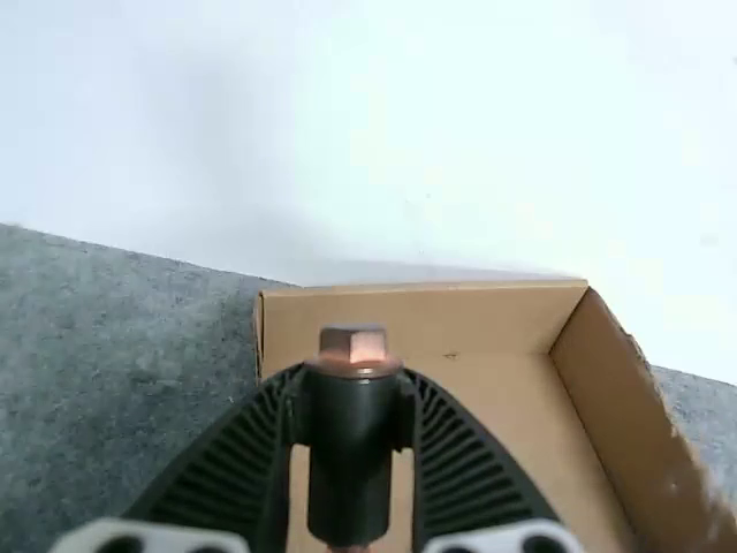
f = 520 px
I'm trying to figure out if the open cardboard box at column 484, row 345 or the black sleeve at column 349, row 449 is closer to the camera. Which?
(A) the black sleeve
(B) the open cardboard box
A
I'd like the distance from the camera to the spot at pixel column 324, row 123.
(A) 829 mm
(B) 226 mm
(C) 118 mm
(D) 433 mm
B
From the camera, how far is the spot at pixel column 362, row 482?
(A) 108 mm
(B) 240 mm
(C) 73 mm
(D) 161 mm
A
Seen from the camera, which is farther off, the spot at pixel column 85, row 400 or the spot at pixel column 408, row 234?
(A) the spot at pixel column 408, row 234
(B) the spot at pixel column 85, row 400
A
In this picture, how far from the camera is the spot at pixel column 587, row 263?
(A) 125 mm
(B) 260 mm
B
